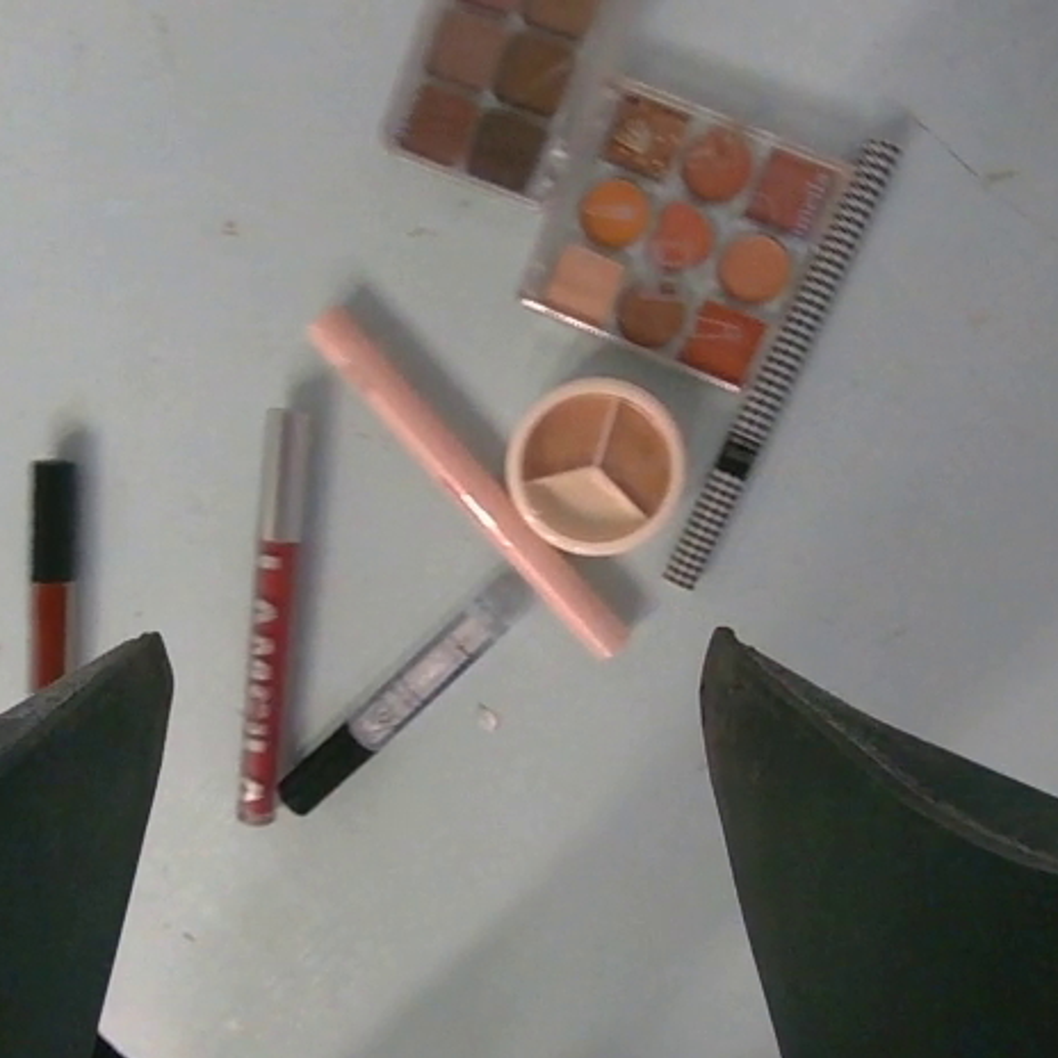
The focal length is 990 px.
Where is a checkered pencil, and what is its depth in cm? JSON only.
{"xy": [774, 386], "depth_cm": 27.1}
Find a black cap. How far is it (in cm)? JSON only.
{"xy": [329, 769], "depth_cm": 30.7}
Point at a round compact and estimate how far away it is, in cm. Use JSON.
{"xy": [593, 468], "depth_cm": 27.5}
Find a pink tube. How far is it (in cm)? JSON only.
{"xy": [468, 477], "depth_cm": 28.5}
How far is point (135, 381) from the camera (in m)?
0.308
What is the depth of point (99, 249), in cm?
30.3
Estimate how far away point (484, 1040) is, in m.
0.326
